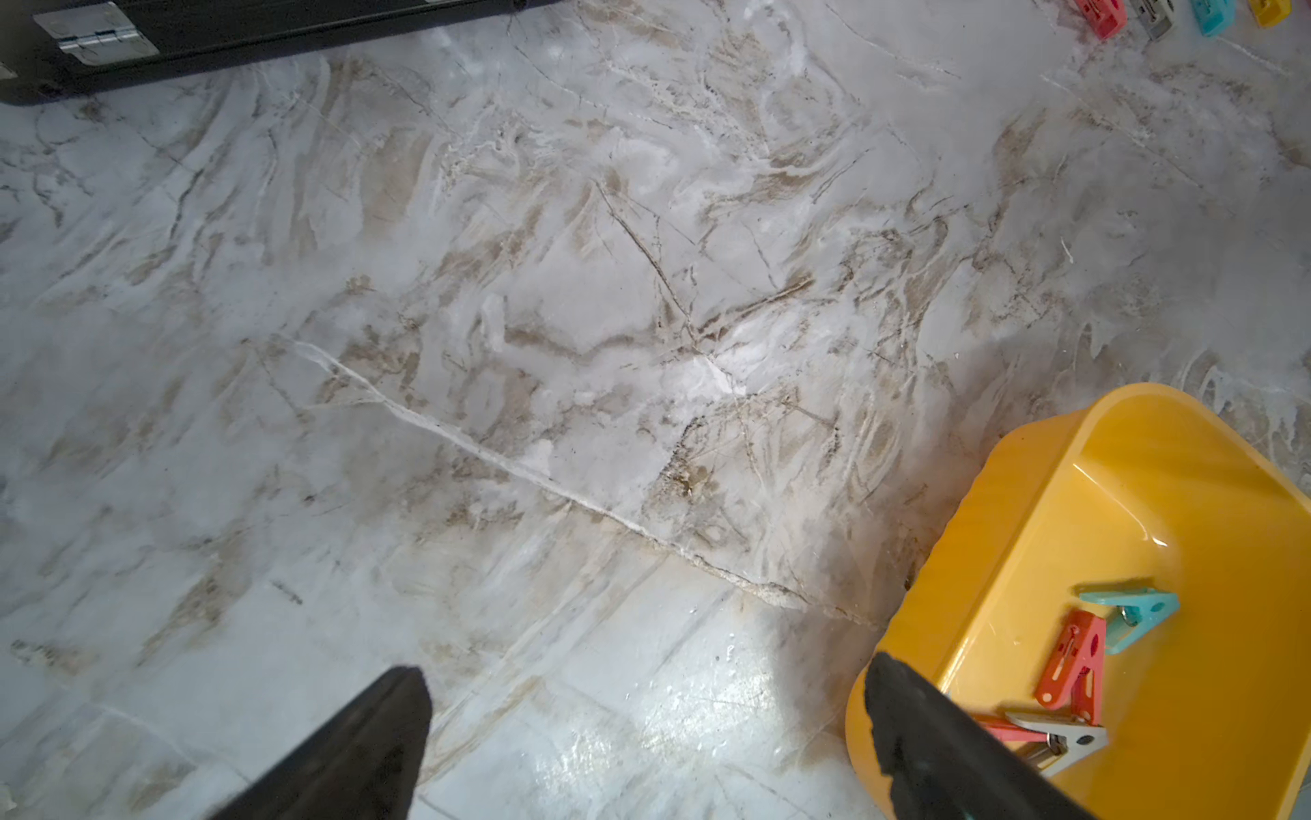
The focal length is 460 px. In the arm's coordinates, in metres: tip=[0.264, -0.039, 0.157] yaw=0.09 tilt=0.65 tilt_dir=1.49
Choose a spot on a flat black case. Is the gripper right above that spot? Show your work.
Flat black case: pixel (214, 35)
Spot straight below the gripper: (613, 580)
Offset right in the picture ~ -0.197 m
Offset up in the picture ~ 0.248 m
Picture right, in the arm's axes = (cos(yaw), sin(yaw)) = (cos(0.09), sin(0.09)) = (0.996, 0.090)
Picture up, in the arm's axes = (-sin(yaw), cos(yaw)) = (-0.090, 0.996)
Move = offset right * picture right + offset up * picture up = -0.197 * (0.996, 0.090) + 0.248 * (-0.090, 0.996) = (-0.219, 0.229) m
New position = tip + move = (0.264, -0.039) + (-0.219, 0.229) = (0.045, 0.190) m
Distance to move = sqrt((-0.219)**2 + 0.229**2) = 0.317 m
Lined up (within 0.02 m)? 0.317 >= 0.02, so no
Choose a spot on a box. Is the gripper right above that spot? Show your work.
Box: pixel (1150, 495)
Spot straight below the gripper: (613, 580)
Offset right in the picture ~ 0.314 m
Offset up in the picture ~ 0.040 m
Picture right, in the arm's axes = (cos(yaw), sin(yaw)) = (cos(0.09), sin(0.09)) = (0.996, 0.090)
Picture up, in the arm's axes = (-sin(yaw), cos(yaw)) = (-0.090, 0.996)
Move = offset right * picture right + offset up * picture up = 0.314 * (0.996, 0.090) + 0.040 * (-0.090, 0.996) = (0.309, 0.068) m
New position = tip + move = (0.264, -0.039) + (0.309, 0.068) = (0.573, 0.029) m
Distance to move = sqrt(0.309**2 + 0.068**2) = 0.316 m
Lined up (within 0.02 m)? 0.316 >= 0.02, so no
